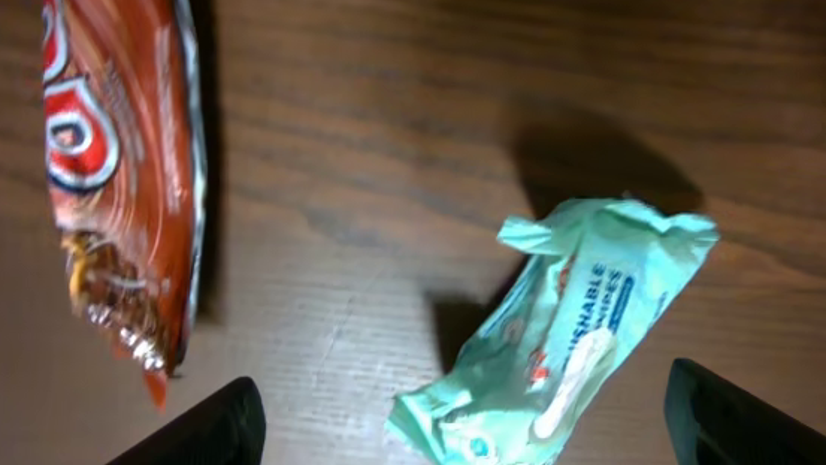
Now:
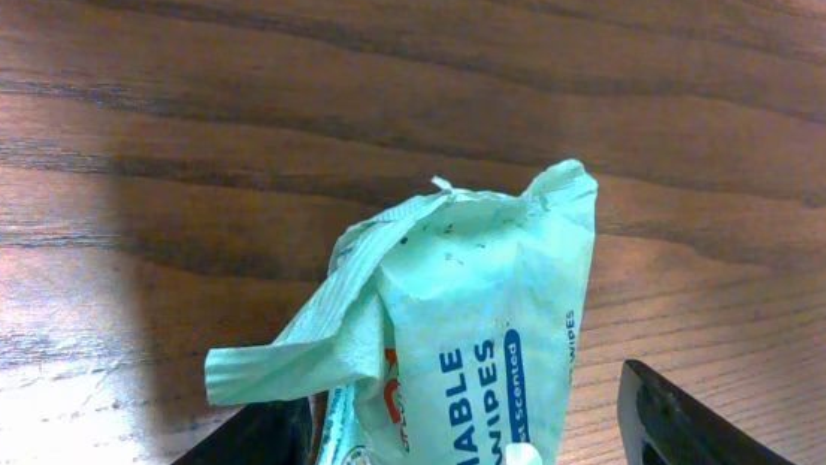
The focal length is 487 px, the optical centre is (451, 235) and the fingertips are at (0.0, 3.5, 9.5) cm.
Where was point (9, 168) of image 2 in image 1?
[374, 155]
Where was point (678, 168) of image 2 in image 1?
[765, 195]
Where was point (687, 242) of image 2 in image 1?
[768, 251]
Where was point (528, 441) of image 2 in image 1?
[613, 335]
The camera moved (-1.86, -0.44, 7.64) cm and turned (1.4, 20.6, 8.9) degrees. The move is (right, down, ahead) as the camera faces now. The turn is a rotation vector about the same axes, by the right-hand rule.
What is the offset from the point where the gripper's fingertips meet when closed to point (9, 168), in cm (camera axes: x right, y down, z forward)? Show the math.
Match in image 1: (374, 155)
Lens distortion: small
Without the rotation = (374, 155) rotated by (-1.4, -20.6, -8.9) degrees = (163, 186)
Parallax in x = 163 - 9 = 154 px
Pixels from centre = 163 - 451 = -288 px
Depth = (focal length × move right - pixels from centre × move ahead) / parallax = (487 × (-1.86) - (-288) × 7.64) / 154 = (-905.82 - (-2200.32)) / 154 = 1294.5 / 154 = 8.4 cm
Right of the camera = (x - centre x) × depth / focal length = (9 - 451) × 8.4 / 487 = -7.6 cm
Down from the camera = (y - centre y) × depth / focal length = (168 - 235) × 8.4 / 487 = -1.2 cm
From the fingertips = (right, down, depth) - fingertips = (-7.6, -1.2, 8.4) - (0.0, 3.5, 9.5) = (-7.6, -4.7, -1.1) cm
Between the fingers? no
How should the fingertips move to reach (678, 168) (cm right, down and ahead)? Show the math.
Match in image 1: (765, 195)
Lens distortion: small
Without the rotation = (765, 195) rotated by (-1.4, -20.6, -8.9) degrees = (549, 183)
Parallax in x = 549 - 678 = -129 px
Pixels from centre = 549 - 451 = 98 px
Depth = (focal length × move right - pixels from centre × move ahead) / parallax = (487 × (-1.86) - 98 × 7.64) / (-129) = (-905.82 - 748.72) / (-129) = -1654.54 / (-129) = 12.8 cm
Right of the camera = (x - centre x) × depth / focal length = (678 - 451) × 12.8 / 487 = 6.0 cm
Down from the camera = (y - centre y) × depth / focal length = (168 - 235) × 12.8 / 487 = -1.8 cm
From the fingertips = (right, down, depth) - fingertips = (6.0, -1.8, 12.8) - (0.0, 3.5, 9.5) = (6.0, -5.3, 3.3) cm
Between the fingers? no
